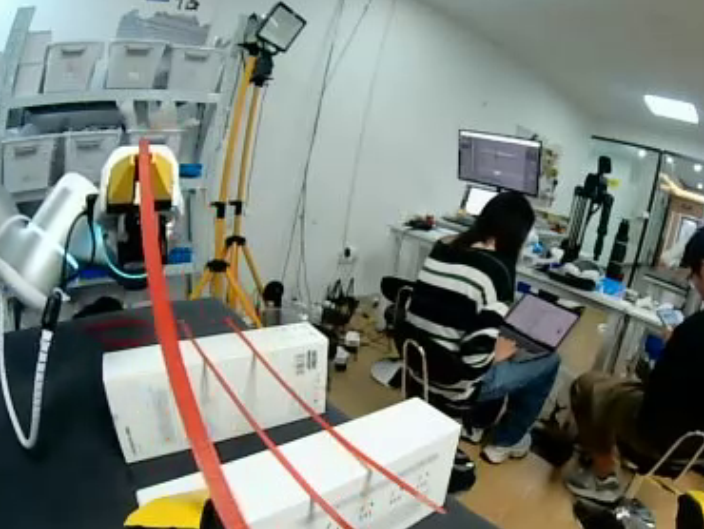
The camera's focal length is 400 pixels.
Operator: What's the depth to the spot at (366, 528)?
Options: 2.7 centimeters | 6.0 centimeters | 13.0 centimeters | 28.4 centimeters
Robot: 28.4 centimeters
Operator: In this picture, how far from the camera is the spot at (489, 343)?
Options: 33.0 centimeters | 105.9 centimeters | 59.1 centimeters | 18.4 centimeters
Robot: 105.9 centimeters
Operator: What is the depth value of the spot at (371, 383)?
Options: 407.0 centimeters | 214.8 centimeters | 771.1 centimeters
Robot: 214.8 centimeters
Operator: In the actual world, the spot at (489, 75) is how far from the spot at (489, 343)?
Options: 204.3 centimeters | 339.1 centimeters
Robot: 339.1 centimeters
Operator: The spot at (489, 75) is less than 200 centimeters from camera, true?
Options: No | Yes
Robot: No
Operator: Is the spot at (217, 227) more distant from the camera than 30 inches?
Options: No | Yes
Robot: Yes
